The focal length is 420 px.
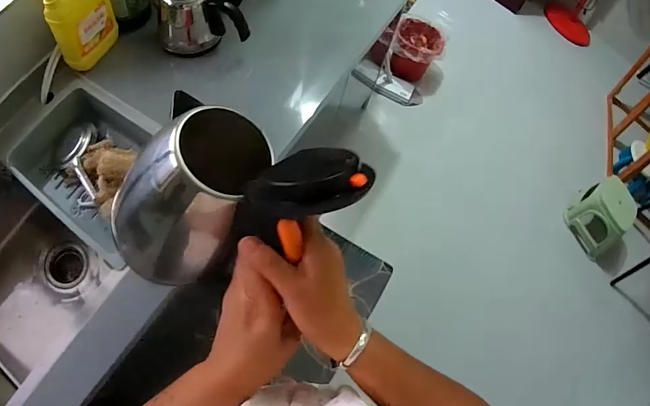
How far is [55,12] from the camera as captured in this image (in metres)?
0.596

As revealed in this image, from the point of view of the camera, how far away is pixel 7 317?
67.6 centimetres

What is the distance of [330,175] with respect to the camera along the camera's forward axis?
289mm

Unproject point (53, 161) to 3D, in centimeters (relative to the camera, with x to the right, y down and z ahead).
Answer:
(-58.2, -8.8, 75.4)

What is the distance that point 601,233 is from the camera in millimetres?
1718

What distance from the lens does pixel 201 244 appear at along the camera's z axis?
16.31 inches

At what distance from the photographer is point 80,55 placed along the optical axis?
0.717 metres

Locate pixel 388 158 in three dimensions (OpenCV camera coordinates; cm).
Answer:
(28.1, -19.3, 179.6)

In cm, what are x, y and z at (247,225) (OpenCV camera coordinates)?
(-6.3, 1.8, 33.4)

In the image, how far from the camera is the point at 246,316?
0.339m

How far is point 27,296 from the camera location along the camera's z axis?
72.1 cm

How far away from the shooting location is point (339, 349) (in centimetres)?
33.8
